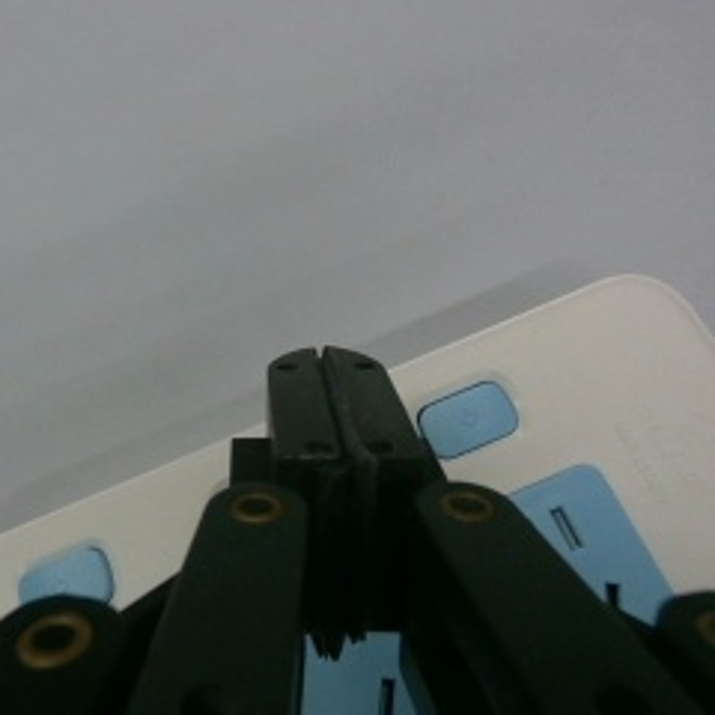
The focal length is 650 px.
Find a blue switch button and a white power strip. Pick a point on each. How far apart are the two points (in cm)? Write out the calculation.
Blue switch button: pixel (466, 421), depth ~ 12.5 cm
White power strip: pixel (585, 409), depth ~ 12.2 cm
Gap in the image plane ~ 2.2 cm
Depth gap = 12.5 - 12.2 = 0.3 cm
Total distance = sqrt(gap in the image plane**2 + depth gap**2) = sqrt(2.2**2 + 0.3**2) = 2.2 cm
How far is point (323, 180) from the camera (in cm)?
18.5
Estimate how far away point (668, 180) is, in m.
0.170
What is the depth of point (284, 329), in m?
0.170
